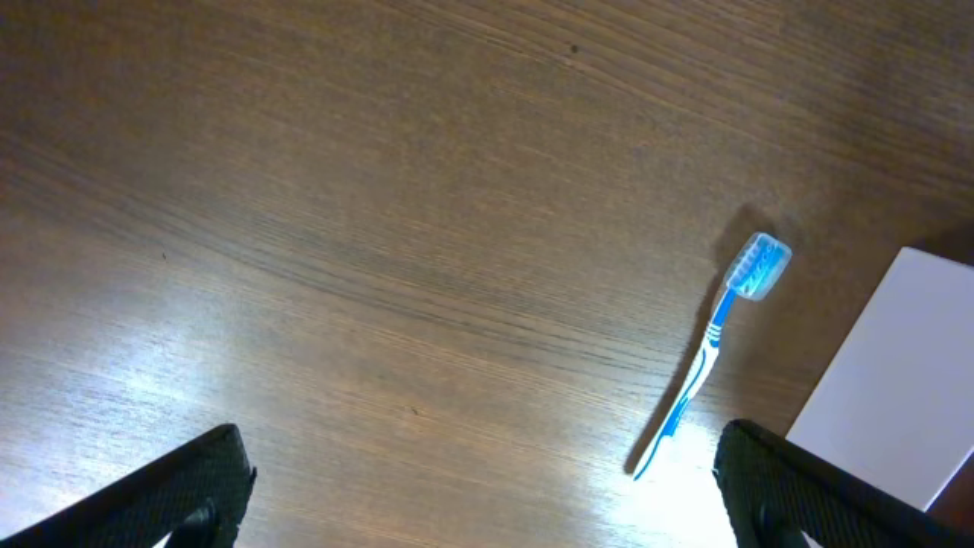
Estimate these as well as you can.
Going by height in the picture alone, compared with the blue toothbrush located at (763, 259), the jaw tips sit lower.
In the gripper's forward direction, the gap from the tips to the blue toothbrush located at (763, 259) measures 7.1 in.
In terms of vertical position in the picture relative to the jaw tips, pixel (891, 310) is further up.
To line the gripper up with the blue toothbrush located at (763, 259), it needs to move 6.1 in right.
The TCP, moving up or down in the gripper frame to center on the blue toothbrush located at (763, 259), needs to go 1.6 in down.
